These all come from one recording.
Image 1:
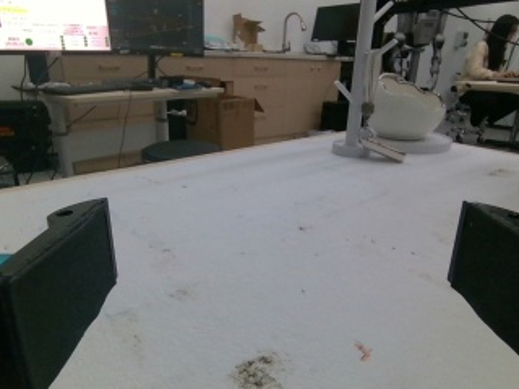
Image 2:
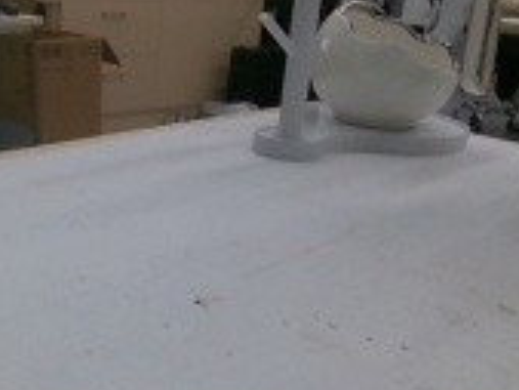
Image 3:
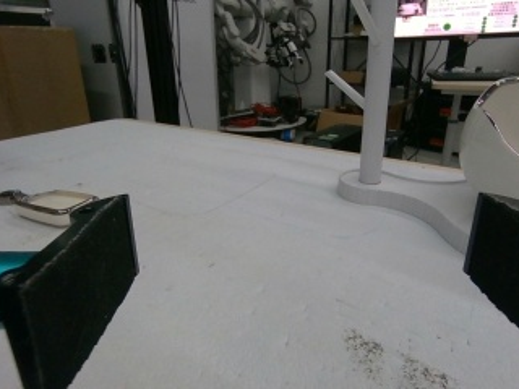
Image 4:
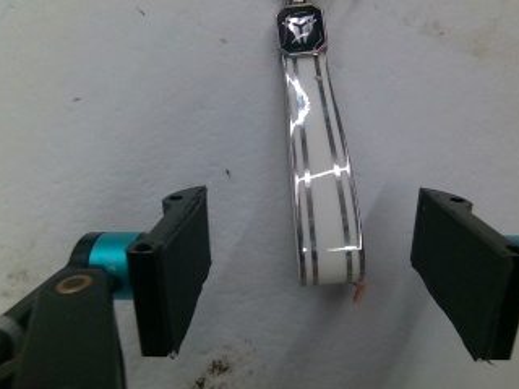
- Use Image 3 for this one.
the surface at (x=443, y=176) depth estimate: 0.37 meters.
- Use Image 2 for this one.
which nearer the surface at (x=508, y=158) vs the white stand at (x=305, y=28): The white stand at (x=305, y=28).
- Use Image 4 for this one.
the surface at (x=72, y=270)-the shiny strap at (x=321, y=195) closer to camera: The surface at (x=72, y=270).
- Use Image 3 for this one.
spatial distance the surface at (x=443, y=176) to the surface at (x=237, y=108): 3.21 meters.
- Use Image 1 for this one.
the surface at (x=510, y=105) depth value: 2.82 meters.
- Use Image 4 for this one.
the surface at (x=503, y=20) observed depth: 0.12 meters.
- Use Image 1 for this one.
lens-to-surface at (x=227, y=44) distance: 2.81 meters.
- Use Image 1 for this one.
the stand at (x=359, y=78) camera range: 0.52 meters.
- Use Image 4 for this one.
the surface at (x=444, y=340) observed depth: 0.11 meters.
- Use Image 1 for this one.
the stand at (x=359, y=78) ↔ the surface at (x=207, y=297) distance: 0.43 meters.
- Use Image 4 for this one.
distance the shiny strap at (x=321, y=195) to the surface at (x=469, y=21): 0.09 meters.
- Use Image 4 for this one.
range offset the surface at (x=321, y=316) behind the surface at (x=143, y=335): 0.04 meters.
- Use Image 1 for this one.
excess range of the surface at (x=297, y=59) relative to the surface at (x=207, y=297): 2.82 meters.
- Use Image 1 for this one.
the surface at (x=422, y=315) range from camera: 0.21 meters.
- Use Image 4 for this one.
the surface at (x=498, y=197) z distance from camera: 0.11 meters.
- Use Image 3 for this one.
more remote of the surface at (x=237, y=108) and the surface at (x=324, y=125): The surface at (x=237, y=108).
